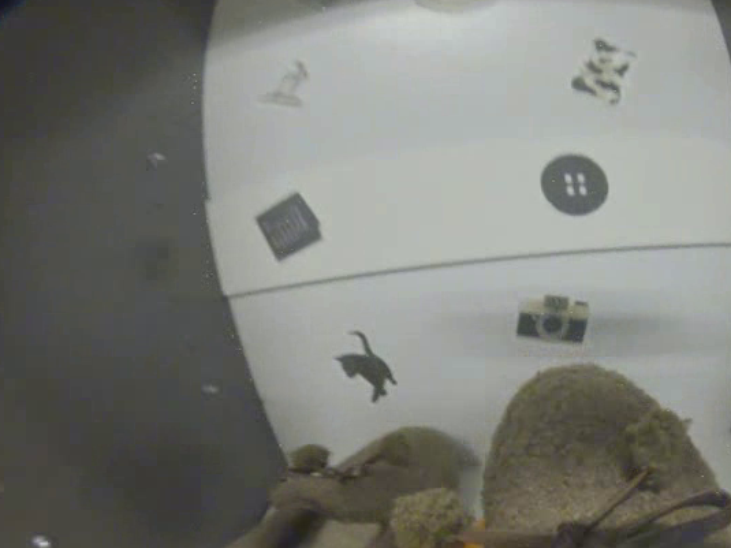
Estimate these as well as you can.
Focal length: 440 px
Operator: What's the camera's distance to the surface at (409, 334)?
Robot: 26.3 cm
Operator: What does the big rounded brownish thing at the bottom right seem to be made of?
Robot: It seems to be made of a fuzzy, textured fabric.
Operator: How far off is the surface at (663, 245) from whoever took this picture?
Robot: 21.5 cm
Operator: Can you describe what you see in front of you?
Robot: You're looking at a white surface with a dark line across it and a dark grey area to its left. Spread over the white are small pictures or flat shapes, including a black cat, a camera, a round button with four holes, a dark square and a black-and-white patterned figure. Fuzzy brownish things fill the bottom edge of the view.
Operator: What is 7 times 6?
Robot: 42
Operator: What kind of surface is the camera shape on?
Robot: A smooth white surface
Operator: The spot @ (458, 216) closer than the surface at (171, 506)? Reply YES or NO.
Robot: NO
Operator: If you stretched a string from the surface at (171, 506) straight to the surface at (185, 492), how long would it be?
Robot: 1.6 cm
